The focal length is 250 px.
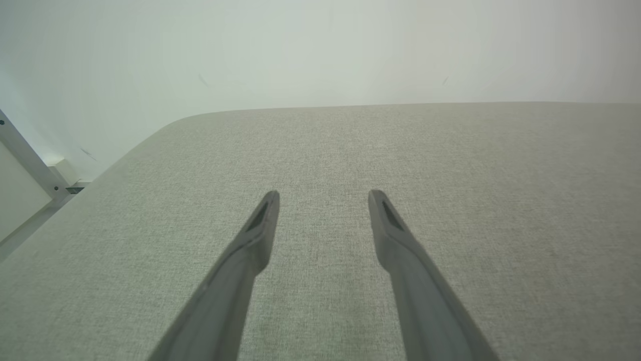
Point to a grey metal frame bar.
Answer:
[25, 155]

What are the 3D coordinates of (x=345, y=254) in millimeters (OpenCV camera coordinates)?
(18, 48, 185)

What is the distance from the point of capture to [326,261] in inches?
7.20

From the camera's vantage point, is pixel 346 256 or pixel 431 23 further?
pixel 431 23

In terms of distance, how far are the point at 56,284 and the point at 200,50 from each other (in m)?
0.56

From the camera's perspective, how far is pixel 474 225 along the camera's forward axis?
200mm

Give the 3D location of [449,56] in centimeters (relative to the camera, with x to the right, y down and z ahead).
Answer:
(29.1, -31.0, 54.9)

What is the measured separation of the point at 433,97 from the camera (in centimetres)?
60.3

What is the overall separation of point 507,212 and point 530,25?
557mm

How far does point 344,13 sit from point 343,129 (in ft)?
1.12

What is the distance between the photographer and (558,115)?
1.180 feet

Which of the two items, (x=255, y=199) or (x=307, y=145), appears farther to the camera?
(x=307, y=145)

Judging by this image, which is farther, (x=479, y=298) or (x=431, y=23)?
(x=431, y=23)

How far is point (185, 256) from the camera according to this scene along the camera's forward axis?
19.4cm

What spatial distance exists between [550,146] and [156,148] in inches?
20.86

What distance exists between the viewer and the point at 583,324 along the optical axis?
14.2 centimetres

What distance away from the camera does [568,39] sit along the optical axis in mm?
507

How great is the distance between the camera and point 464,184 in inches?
9.32
